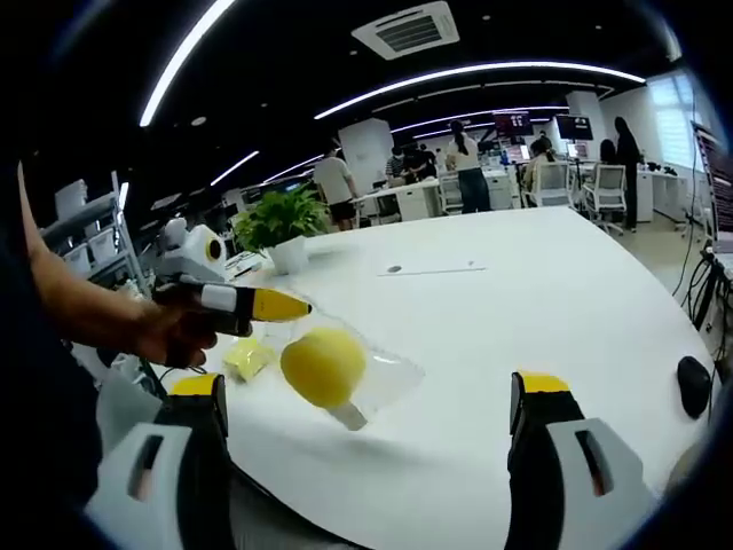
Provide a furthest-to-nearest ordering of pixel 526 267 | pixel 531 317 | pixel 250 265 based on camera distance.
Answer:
pixel 250 265
pixel 526 267
pixel 531 317

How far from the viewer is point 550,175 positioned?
1737 millimetres

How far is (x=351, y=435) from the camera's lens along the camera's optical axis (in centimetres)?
23.7

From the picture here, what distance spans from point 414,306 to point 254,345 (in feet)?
1.052

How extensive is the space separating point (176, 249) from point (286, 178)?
5.967 meters

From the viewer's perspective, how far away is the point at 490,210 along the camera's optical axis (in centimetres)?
257.8

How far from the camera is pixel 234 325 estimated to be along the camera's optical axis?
20.1 cm

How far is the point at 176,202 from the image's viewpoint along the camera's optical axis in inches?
175.73

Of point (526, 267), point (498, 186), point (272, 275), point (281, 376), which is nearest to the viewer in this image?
point (281, 376)

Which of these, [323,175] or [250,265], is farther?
[323,175]

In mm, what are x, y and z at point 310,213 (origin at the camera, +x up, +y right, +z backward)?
(216, -218, -877)

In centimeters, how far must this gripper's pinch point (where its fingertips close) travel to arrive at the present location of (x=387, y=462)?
16.1

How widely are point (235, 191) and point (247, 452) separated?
663.9 centimetres

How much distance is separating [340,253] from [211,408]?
911 millimetres

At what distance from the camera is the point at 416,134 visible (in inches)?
211.61

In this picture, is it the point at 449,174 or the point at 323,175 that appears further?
the point at 323,175

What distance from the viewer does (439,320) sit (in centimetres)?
40.7

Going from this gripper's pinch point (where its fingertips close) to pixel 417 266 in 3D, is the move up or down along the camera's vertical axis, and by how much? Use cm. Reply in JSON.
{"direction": "up", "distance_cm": 6.7}

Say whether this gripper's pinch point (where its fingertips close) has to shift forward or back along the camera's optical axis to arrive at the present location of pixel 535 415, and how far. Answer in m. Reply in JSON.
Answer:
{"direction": "back", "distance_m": 0.068}

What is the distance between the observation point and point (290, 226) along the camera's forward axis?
83.0 cm

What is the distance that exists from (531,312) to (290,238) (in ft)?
2.581

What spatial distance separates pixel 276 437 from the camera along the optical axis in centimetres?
24.8

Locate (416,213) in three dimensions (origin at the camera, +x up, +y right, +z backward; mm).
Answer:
(764, 638, -3129)

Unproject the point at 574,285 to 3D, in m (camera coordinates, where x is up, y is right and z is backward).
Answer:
(-0.030, 0.405, -0.346)

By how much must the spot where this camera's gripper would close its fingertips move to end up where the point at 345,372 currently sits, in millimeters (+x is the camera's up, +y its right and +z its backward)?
(-27, -30, -54)

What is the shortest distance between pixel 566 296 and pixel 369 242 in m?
0.785

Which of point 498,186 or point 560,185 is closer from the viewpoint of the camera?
point 560,185
